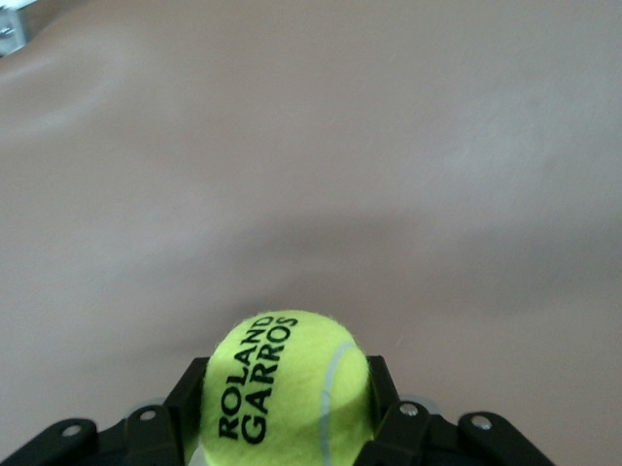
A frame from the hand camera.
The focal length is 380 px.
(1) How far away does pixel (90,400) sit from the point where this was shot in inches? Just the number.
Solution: 14.9
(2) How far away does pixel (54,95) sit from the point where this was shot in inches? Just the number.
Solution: 13.8
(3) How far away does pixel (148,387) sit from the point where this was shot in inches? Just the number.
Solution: 14.3
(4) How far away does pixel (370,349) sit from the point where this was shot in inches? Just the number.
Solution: 12.4
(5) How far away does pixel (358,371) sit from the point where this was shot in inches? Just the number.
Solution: 4.9
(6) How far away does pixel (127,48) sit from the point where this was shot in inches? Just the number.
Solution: 13.1
